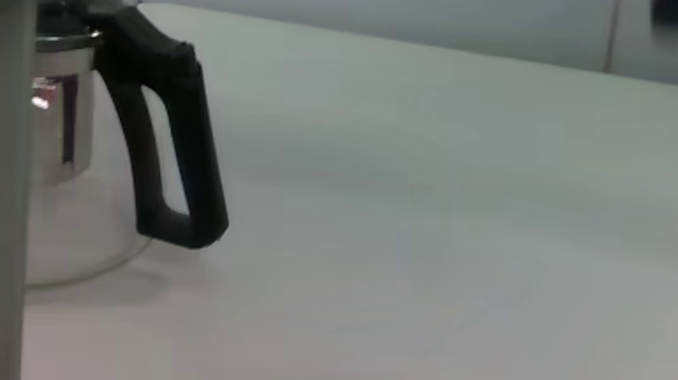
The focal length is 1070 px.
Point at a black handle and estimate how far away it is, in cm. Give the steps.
Location: (136, 55)
Edge pixels: (133, 8), (195, 246)
Size in pixels = √((195 - 133)² + (246 - 8)²) = 246 px
True size ≈ 10.9 cm
Distance = focal length × true size / size in pixels = 1070 × 10.9 / 246 = 47.4 cm
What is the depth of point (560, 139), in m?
0.698
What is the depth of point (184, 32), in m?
0.819
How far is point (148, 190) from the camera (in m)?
0.481
